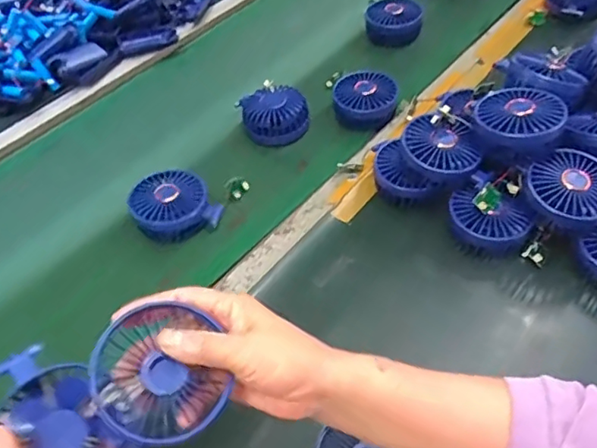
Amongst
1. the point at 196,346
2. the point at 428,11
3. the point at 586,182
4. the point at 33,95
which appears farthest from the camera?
the point at 428,11

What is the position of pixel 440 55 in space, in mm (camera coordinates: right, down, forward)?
(273, -323, 1085)

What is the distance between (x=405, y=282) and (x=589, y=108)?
0.278 metres

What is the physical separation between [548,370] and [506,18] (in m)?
0.576

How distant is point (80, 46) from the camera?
88.4cm

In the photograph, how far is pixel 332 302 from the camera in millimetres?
595

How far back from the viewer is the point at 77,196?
2.768ft

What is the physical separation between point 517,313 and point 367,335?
0.514 feet

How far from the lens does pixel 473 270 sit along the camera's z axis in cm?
60.6

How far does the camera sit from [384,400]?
382 millimetres

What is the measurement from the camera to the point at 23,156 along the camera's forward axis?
792 mm

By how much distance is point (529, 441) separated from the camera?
15.50 inches

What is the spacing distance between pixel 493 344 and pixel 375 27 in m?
0.508

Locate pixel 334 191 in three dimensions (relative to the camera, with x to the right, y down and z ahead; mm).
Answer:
(43, -38, 663)

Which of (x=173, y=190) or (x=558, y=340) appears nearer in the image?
(x=558, y=340)

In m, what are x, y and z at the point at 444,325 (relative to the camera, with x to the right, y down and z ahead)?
(0.150, 0.104, 0.581)

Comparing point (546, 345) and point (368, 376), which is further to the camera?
point (546, 345)

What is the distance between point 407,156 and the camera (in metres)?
0.587

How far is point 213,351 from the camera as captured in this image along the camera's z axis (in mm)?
363

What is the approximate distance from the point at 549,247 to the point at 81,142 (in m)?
0.654

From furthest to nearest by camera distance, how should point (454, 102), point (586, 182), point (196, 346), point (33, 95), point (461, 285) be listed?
1. point (33, 95)
2. point (454, 102)
3. point (461, 285)
4. point (586, 182)
5. point (196, 346)

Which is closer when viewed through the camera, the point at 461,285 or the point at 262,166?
the point at 461,285

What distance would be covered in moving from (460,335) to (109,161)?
0.583 m
